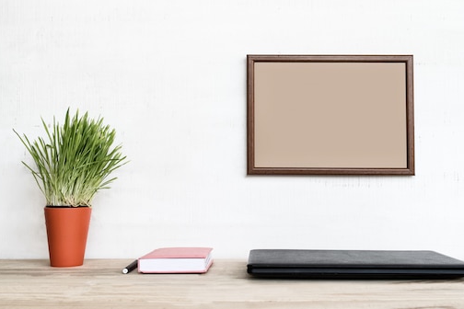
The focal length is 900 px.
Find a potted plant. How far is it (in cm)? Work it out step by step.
Pixel: (72, 178)
Edges: (63, 265), (77, 112)
Apparent size = sqrt((77 - 63)**2 + (265 - 112)**2) = 154 px
True size ~ 27.4 cm
Depth = focal length * true size / apparent size = 900 * 27.4 / 154 = 160.1 cm
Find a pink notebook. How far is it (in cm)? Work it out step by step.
Pixel: (176, 260)
Edges: (138, 263), (212, 257)
Apparent size = sqrt((212 - 138)**2 + (263 - 257)**2) = 74 px
True size ~ 12.6 cm
Depth = focal length * true size / apparent size = 900 * 12.6 / 74 = 153.2 cm
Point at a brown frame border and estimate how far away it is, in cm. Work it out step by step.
Pixel: (328, 59)
Edges: (247, 114), (412, 112)
Apparent size = sqrt((412 - 247)**2 + (114 - 112)**2) = 165 px
True size ~ 31.2 cm
Depth = focal length * true size / apparent size = 900 * 31.2 / 165 = 170.2 cm
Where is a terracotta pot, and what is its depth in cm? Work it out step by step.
Pixel: (67, 234)
Edges: (66, 266), (67, 207)
Apparent size = sqrt((67 - 66)**2 + (266 - 207)**2) = 59 px
True size ~ 10.4 cm
Depth = focal length * true size / apparent size = 900 * 10.4 / 59 = 158.6 cm
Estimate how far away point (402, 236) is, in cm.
169.7
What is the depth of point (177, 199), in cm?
170.8
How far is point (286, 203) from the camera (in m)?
1.701
